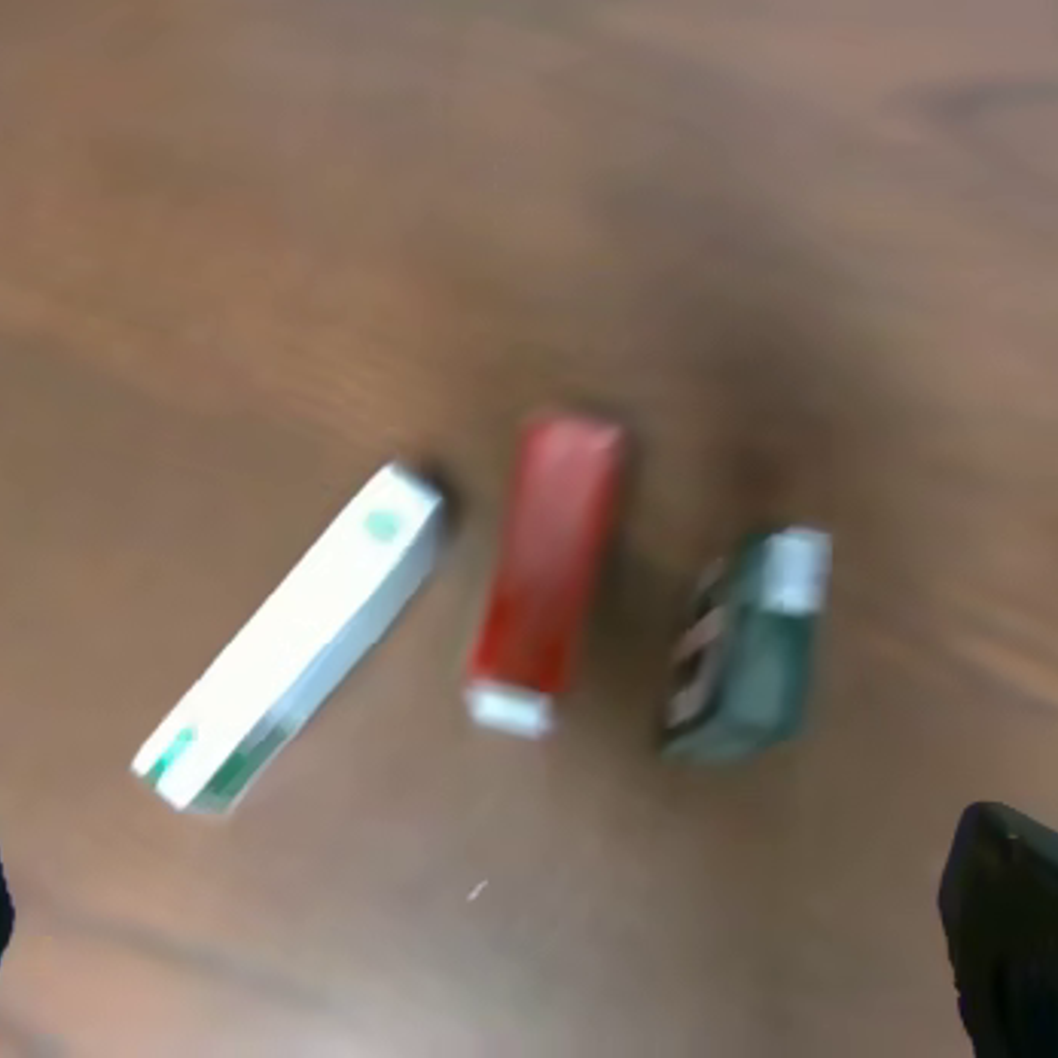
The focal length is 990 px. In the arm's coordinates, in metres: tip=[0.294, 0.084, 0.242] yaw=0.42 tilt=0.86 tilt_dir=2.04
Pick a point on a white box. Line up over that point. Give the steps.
White box: at (291, 638)
Spot straight below the gripper: (485, 909)
Error right in the image ≈ -0.060 m
Error up in the image ≈ 0.078 m
Image right, in the arm's axes = (cos(yaw), sin(yaw)) = (cos(0.42), sin(0.42)) = (0.913, 0.408)
Image up, in the arm's axes = (-sin(yaw), cos(yaw)) = (-0.408, 0.913)
Move = error right × image right + error up × image up = -0.060 × (0.913, 0.408) + 0.078 × (-0.408, 0.913) = (-0.087, 0.047) m
New position = tip + move = (0.294, 0.084) + (-0.087, 0.047) = (0.207, 0.131) m
Length of the move = √((-0.087)² + 0.047²) = 0.099 m
Lined up already (within 0.02 m)? 0.099 ≥ 0.02, so no
